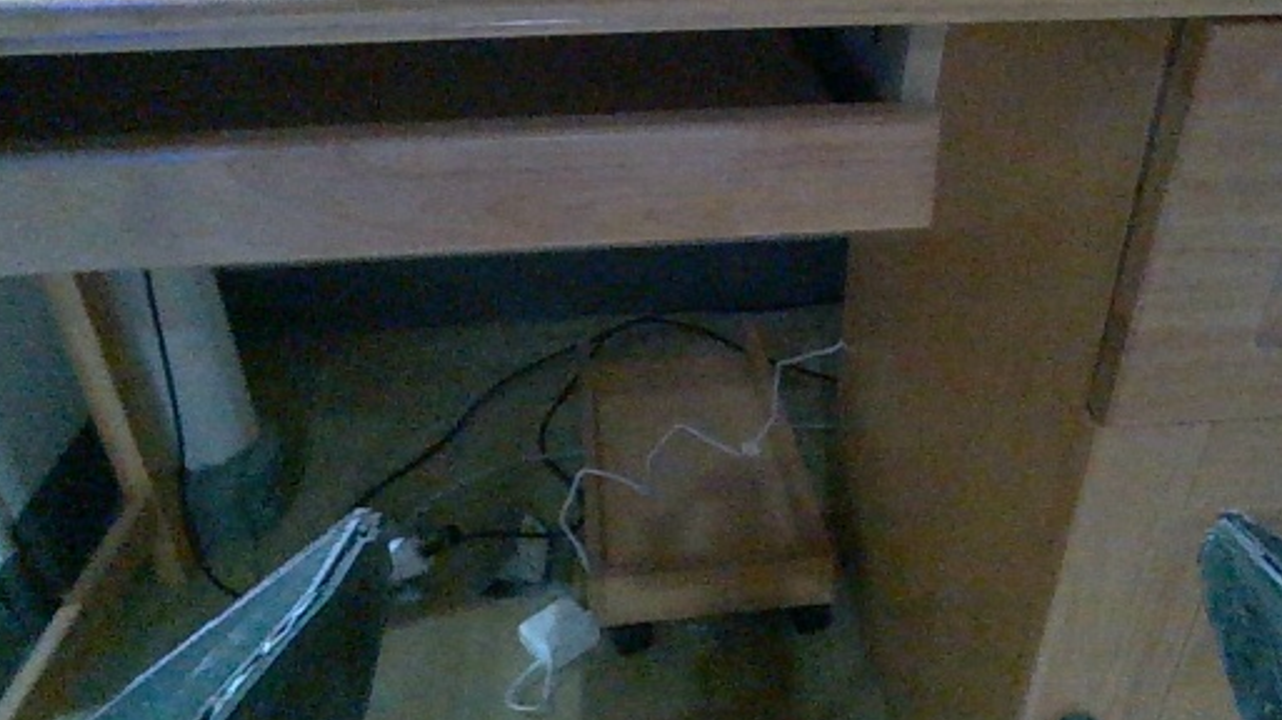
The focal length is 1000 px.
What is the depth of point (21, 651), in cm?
101.4
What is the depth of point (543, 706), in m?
1.003
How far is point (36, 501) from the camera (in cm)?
102.7
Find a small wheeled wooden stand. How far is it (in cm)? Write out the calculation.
Position in the image: (723, 538)
Opposite edges: (585, 507), (809, 481)
Size in the image = √((809 − 585)² + (507 − 481)²) = 226 px
Actual size ≈ 25.9 cm
Distance from the camera = focal length × actual size ÷ size in the image = 1000 × 25.9 ÷ 226 = 114.6 cm
